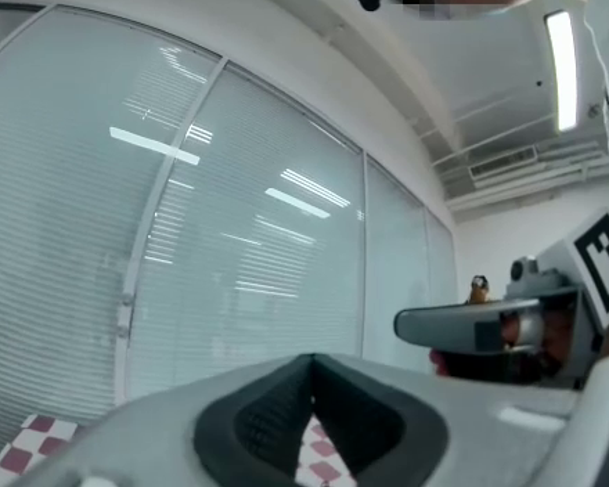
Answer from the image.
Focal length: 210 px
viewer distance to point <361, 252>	138 cm
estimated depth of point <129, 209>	63 cm
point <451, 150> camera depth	293 cm
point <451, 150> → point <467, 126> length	51 cm
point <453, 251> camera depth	293 cm
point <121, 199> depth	62 cm
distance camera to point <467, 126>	246 cm
